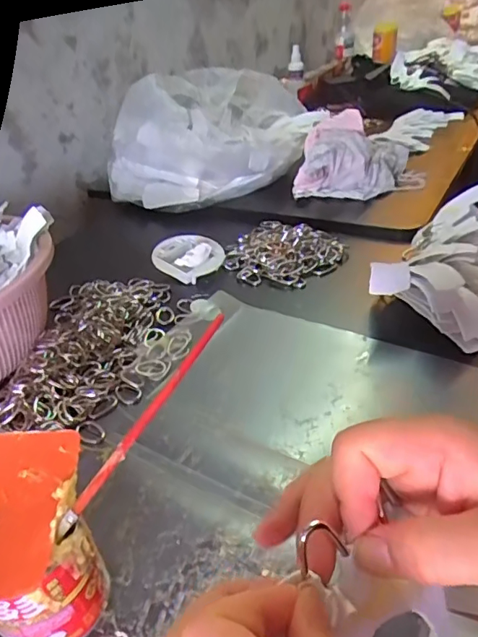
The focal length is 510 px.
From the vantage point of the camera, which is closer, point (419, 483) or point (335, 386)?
point (419, 483)

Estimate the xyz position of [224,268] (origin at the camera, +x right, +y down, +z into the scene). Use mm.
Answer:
(-19, -63, 643)

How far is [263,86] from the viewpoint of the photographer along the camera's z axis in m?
0.875

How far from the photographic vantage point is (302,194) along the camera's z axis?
76.0 cm

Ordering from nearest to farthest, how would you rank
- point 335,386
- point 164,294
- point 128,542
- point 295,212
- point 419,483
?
point 419,483
point 128,542
point 335,386
point 164,294
point 295,212

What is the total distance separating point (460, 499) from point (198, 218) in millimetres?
665

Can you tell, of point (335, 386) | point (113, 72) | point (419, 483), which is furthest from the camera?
point (113, 72)

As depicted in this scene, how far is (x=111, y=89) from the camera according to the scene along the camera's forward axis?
948mm

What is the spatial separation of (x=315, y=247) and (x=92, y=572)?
45.1 centimetres

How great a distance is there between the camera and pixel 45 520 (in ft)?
0.912

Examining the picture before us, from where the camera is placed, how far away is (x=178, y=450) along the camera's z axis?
15.92 inches

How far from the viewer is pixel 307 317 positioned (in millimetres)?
541

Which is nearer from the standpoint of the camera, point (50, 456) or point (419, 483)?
point (419, 483)

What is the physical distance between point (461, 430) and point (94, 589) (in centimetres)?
22.4

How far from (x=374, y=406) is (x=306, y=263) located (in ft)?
0.774

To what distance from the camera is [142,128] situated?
79.1cm

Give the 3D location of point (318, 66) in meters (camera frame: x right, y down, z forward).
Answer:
(0.295, -0.941, 1.905)

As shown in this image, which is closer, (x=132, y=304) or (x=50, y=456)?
(x=50, y=456)

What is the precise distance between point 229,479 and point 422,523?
0.210m

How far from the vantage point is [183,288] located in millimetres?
620

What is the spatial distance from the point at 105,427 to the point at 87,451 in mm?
28

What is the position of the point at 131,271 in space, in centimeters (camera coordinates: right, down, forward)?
(-21.5, -9.4, 101.9)

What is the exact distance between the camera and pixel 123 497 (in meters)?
0.371
